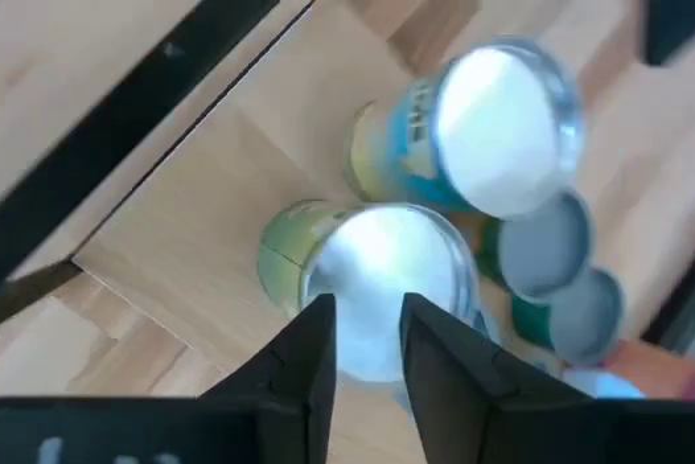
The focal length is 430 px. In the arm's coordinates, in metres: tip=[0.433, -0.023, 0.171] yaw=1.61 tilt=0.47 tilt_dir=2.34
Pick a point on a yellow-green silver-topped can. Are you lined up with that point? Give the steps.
Yellow-green silver-topped can: at (382, 286)
Where the gripper would land: (300, 280)
Gap right in the image ~ 0.020 m
Gap up in the image ~ 0.001 m
Image right, in the arm's axes = (cos(yaw), sin(yaw)) = (cos(1.61), sin(1.61)) = (-0.039, 0.999)
Image up, in the arm's axes = (-sin(yaw), cos(yaw)) = (-0.999, -0.039)
Move = gap right * image right + gap up * image up = 0.020 * (-0.039, 0.999) + 0.001 * (-0.999, -0.039) = (-0.002, 0.020) m
Target = tip + move = (0.433, -0.023) + (-0.002, 0.020) = (0.431, -0.003) m
Length of the move = sqrt((-0.002)**2 + 0.020**2) = 0.02010 m
Lined up (within 0.02 m)? 0.02010 >= 0.02, so no
